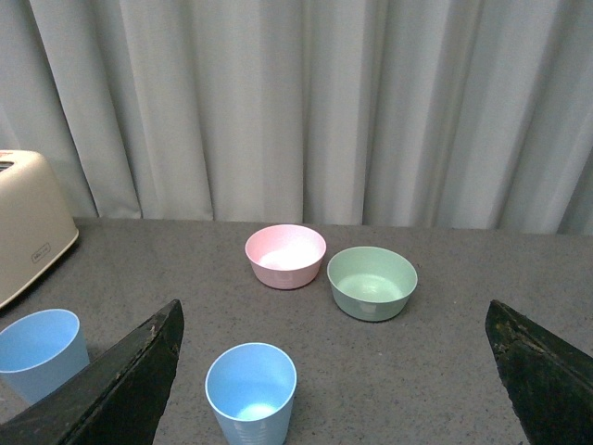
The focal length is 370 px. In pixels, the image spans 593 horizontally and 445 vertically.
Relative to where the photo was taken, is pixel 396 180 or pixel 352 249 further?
pixel 396 180

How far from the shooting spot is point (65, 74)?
54.7 centimetres

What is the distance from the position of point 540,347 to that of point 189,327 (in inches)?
17.68

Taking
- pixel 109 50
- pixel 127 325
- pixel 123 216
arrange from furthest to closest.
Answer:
pixel 123 216, pixel 109 50, pixel 127 325

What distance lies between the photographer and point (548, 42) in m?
0.529

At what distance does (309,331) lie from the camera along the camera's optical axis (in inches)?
18.31

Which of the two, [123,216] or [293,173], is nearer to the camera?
[293,173]

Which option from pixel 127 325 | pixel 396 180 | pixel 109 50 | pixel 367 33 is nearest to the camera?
pixel 127 325

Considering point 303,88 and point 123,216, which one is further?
point 123,216

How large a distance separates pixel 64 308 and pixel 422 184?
59.7 cm

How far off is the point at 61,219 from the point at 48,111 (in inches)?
7.22

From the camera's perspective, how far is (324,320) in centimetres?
48.1

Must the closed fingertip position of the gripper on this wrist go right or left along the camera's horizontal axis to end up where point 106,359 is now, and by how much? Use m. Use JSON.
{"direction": "left", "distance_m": 0.047}

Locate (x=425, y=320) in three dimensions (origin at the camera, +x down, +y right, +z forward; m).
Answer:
(0.122, 0.168, 0.481)

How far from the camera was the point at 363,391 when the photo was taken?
0.391m

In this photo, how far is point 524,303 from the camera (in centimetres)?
50.9

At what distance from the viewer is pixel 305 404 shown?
37.8cm

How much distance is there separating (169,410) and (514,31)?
2.208 ft

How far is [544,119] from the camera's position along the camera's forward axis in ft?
2.013

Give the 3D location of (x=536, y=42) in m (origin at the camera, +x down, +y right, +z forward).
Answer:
(-0.267, 0.347, 0.528)

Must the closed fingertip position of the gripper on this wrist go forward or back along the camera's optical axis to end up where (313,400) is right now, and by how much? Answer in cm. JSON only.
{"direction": "forward", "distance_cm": 28.3}

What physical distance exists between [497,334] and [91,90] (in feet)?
2.131

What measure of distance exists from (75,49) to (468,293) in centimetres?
67.2

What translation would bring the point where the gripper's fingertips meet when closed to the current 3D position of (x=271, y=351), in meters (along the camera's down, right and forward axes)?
(0.094, -0.032, 0.244)

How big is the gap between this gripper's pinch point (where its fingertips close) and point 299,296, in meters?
0.430

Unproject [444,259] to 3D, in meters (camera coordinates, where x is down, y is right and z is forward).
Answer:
(0.053, 0.241, 0.603)

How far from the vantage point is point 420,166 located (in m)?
0.638
